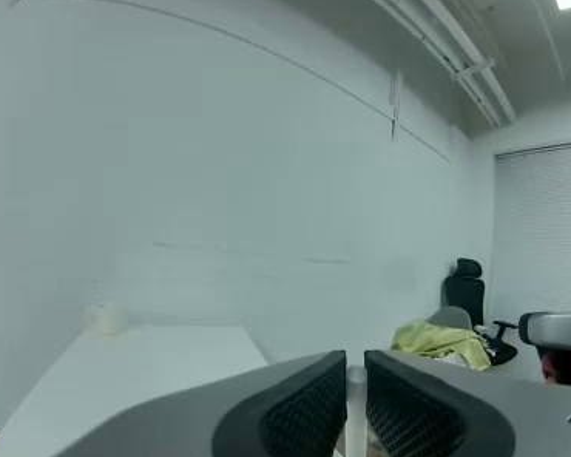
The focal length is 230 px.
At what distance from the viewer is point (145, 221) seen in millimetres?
900

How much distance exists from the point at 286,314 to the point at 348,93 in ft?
4.33

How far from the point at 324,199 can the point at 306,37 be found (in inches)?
38.48

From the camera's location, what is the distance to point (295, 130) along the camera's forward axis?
3.797ft

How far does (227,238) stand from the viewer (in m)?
1.03

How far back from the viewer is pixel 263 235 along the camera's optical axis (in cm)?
109.1

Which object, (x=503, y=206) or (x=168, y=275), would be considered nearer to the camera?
(x=168, y=275)

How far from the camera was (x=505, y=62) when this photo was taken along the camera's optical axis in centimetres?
133.0

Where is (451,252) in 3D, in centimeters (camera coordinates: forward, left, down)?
(172.2, -146.5, 20.9)

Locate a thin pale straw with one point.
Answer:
(355, 450)

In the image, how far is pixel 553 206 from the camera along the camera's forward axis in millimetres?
1150

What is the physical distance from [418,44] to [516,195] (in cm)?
174.3

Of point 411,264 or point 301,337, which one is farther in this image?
point 411,264

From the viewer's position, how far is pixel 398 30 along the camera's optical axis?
153.8 cm

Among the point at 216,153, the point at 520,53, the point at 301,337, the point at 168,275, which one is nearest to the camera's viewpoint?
the point at 168,275

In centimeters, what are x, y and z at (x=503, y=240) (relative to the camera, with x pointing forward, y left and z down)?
(154.2, -198.6, 8.8)

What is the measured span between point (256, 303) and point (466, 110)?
2888 mm

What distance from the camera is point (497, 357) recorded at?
3.445 ft
